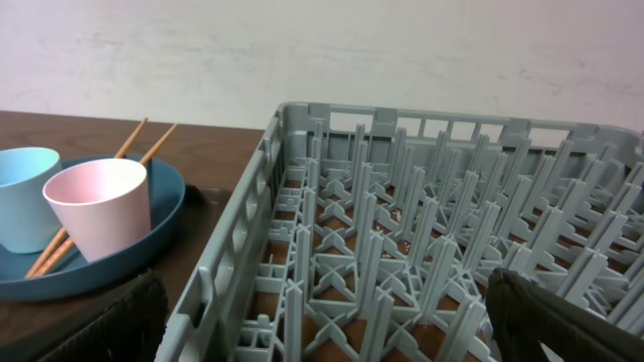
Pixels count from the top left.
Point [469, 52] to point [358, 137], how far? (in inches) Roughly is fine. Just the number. 10
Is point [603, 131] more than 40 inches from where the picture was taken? No.
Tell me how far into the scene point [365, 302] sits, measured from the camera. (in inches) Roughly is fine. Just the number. 11
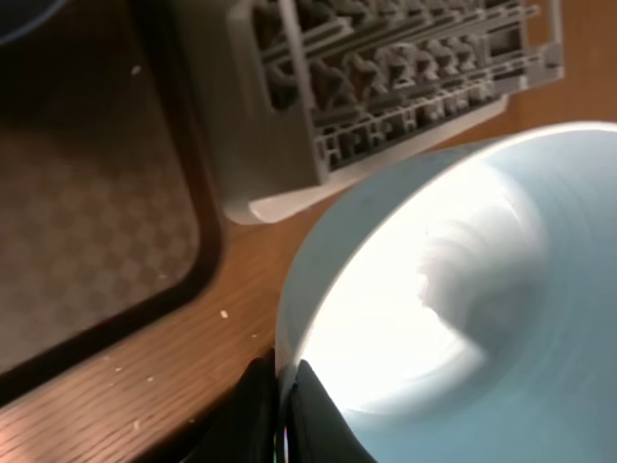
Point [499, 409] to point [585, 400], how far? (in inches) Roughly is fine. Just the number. 1
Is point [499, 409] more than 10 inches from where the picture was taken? No.
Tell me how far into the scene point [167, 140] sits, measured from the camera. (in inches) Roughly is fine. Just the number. 11
